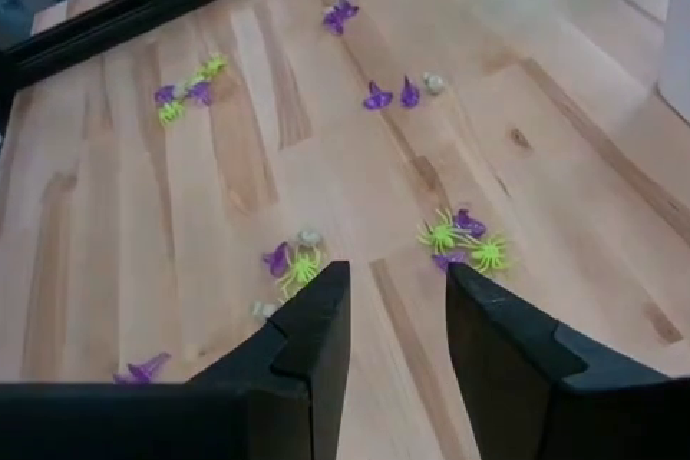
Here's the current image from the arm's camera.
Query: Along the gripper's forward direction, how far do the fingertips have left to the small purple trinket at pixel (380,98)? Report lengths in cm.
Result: 28.8
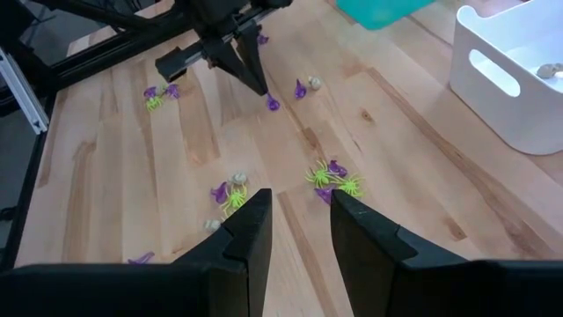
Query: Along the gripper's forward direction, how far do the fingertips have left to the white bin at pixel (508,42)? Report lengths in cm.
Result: 23.1
